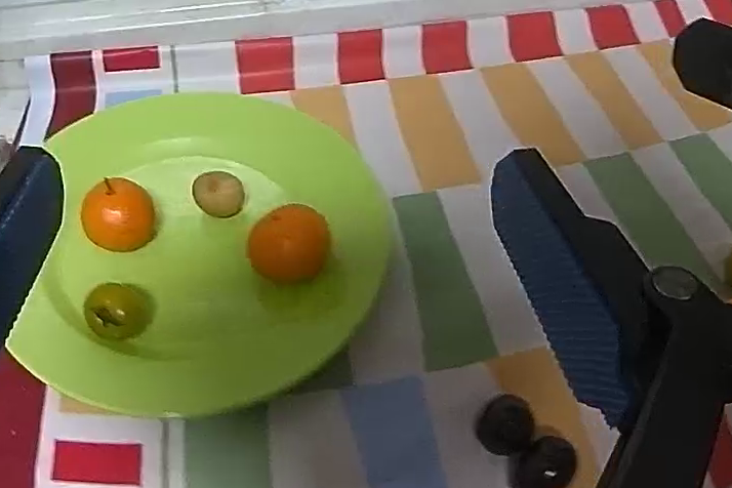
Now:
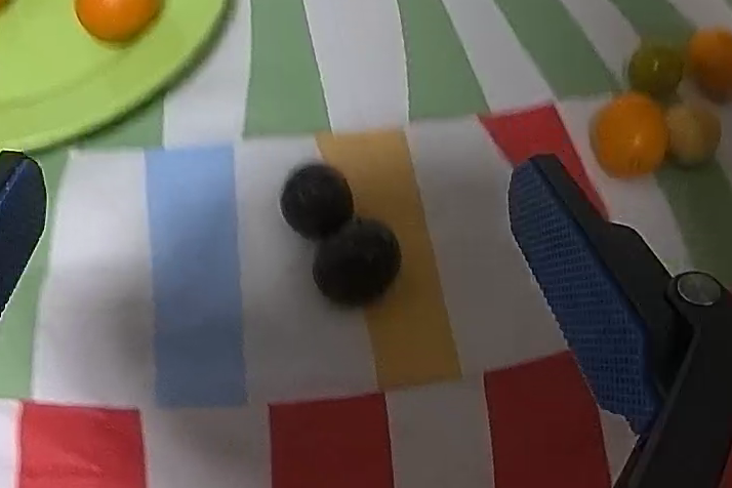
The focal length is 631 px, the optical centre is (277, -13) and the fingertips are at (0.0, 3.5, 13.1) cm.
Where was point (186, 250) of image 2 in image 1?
[397, 478]
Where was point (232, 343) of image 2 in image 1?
out of view
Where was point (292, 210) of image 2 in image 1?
[487, 436]
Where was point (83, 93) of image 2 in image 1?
[266, 342]
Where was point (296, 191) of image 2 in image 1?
[490, 421]
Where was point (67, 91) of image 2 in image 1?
[247, 340]
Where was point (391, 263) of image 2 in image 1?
[570, 468]
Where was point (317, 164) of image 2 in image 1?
[501, 395]
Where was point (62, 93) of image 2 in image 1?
[242, 342]
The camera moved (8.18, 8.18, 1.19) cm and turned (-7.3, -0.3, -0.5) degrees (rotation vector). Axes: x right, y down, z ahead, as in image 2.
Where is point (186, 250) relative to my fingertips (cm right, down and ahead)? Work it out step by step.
Match in image 1: (397, 478)
Lens distortion: too large to triangulate
Depth by eye ≈ 21.0 cm
Right of the camera ≈ -3.3 cm
Down from the camera ≈ 9.4 cm
Offset = (right, down, depth) - fingertips = (-3.3, 9.4, 21.0) - (0.0, 3.5, 13.1) = (-3.3, 5.9, 7.9) cm
If I closed now, would that point be between the fingertips? no
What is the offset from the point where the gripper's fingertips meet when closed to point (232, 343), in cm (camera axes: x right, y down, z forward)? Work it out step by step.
Match in image 1: out of view, so can't triangulate
Depth by eye ≈ 18.1 cm
Right of the camera ≈ -1.5 cm
Down from the camera ≈ 11.6 cm
Offset = (right, down, depth) - fingertips = (-1.5, 11.6, 18.1) - (0.0, 3.5, 13.1) = (-1.5, 8.1, 5.0) cm
If I closed now, would that point be between the fingertips? no
